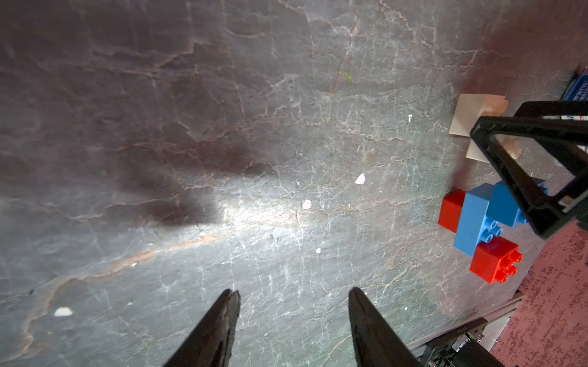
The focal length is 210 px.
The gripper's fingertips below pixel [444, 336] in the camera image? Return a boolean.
false
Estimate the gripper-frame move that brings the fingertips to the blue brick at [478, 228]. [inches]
right 7.0, then down 1.5, then forward 3.7
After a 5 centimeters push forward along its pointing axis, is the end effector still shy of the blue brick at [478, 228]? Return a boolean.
true
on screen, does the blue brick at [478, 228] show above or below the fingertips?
above
